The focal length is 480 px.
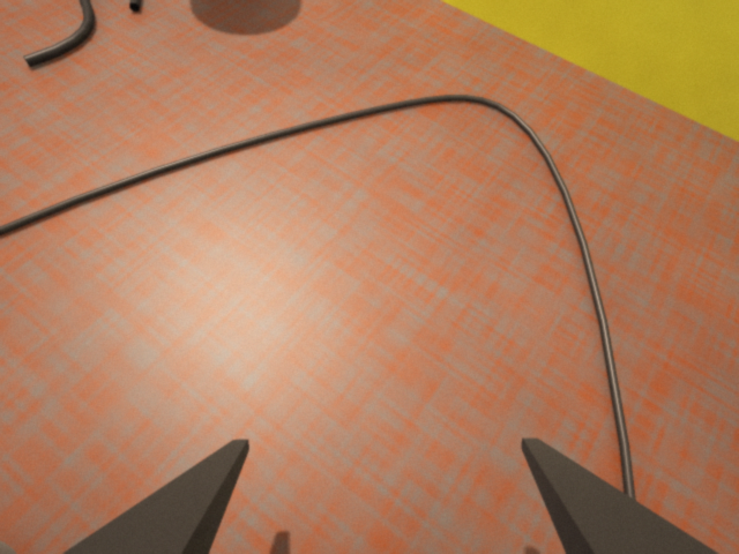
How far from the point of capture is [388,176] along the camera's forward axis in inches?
10.42

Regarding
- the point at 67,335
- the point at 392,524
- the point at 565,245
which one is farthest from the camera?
the point at 565,245

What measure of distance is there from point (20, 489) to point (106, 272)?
9.3 cm

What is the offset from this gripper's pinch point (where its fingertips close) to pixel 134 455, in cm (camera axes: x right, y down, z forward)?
(-9.5, 1.8, 3.7)

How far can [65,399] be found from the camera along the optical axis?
0.192 m

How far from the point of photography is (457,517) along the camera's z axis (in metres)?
0.181

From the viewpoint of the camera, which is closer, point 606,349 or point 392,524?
point 392,524

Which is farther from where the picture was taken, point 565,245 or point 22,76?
point 22,76

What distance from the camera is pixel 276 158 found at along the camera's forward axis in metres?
0.265

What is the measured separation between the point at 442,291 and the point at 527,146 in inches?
4.59

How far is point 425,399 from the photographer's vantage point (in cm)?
20.3

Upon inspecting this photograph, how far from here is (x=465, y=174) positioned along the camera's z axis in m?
0.270

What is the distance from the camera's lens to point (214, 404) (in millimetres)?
196

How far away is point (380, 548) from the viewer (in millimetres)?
174

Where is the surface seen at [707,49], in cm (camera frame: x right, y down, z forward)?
(36.6, -24.7, 51.9)

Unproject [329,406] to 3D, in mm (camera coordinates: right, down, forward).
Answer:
(-17, 54, 199)

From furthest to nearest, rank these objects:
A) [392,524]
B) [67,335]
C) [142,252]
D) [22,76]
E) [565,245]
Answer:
1. [22,76]
2. [565,245]
3. [142,252]
4. [67,335]
5. [392,524]

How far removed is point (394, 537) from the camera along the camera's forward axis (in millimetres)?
176

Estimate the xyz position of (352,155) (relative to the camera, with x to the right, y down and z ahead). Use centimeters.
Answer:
(-0.9, -6.9, 27.1)

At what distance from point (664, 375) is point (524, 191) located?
4.54 inches

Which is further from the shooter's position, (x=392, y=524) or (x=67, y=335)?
(x=67, y=335)

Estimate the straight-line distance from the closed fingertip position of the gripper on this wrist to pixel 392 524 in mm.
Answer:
53

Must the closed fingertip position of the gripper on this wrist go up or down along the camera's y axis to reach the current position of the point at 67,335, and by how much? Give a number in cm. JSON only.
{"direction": "up", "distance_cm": 2.6}

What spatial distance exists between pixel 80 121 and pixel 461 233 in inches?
8.65

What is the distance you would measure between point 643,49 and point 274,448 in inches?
24.00

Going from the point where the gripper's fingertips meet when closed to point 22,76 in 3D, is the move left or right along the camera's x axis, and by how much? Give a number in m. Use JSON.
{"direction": "left", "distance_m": 0.209}

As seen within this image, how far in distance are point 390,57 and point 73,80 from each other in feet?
0.639
